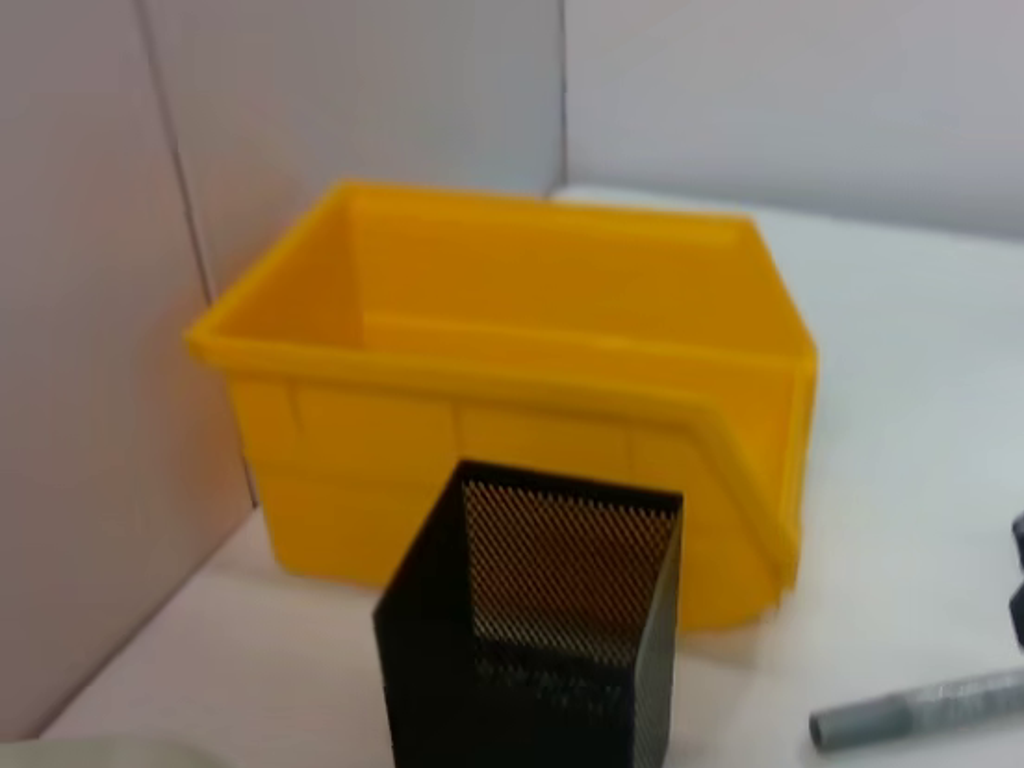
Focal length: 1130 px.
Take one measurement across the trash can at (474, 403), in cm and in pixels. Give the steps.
Real span ≈ 23.0 cm
Opposite edges: (225, 382), (809, 433)
Span in pixels = √((809 - 225)² + (433 - 382)²) = 586 px
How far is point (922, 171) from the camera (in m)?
0.76
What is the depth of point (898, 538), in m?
0.50
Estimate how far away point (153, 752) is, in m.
0.33
